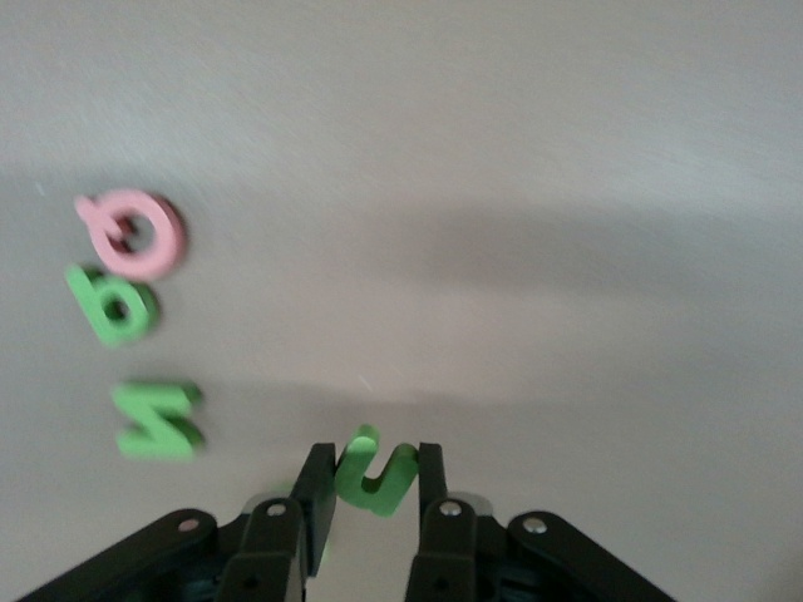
measured distance the pink letter near (107, 216) to the green Z-shaped letter near (159, 408)	8 centimeters
estimated width of the pink letter near (107, 216)	3 centimeters
measured depth of the green Z-shaped letter near (159, 408)	20 centimeters
